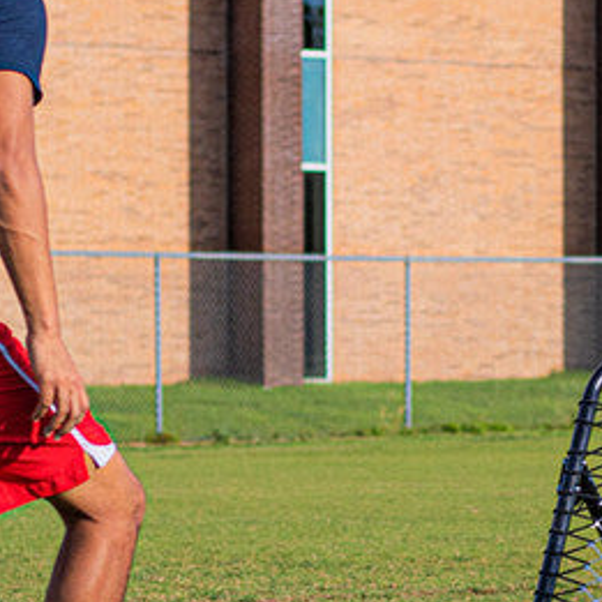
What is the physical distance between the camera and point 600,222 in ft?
233

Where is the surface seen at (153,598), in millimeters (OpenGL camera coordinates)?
(-697, -1404, -19093)

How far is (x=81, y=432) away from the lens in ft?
30.4

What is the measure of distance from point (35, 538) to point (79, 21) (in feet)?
125

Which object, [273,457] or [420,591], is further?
[273,457]

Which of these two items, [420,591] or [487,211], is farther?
[487,211]

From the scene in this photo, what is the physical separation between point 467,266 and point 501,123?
3568 millimetres

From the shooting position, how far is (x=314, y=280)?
2615 inches

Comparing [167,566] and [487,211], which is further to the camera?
[487,211]

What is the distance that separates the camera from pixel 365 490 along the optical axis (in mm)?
33182

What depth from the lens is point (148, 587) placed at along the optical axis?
65.7 ft

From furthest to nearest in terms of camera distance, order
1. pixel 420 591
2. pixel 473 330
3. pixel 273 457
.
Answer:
1. pixel 473 330
2. pixel 273 457
3. pixel 420 591

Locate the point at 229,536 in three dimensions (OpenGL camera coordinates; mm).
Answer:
(-448, -1471, -25309)

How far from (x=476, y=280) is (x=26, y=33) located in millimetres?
58122

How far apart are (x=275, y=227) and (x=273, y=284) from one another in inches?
39.9

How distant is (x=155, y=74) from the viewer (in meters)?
63.9

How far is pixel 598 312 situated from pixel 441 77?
5508mm

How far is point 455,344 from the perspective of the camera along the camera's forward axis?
66.9 meters

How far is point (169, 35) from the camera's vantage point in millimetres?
64127

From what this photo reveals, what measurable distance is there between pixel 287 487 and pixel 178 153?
101 ft

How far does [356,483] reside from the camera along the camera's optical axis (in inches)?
1372

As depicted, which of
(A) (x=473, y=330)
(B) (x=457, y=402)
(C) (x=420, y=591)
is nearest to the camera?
(C) (x=420, y=591)

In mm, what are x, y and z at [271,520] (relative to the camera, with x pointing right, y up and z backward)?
(-205, -1493, -27571)
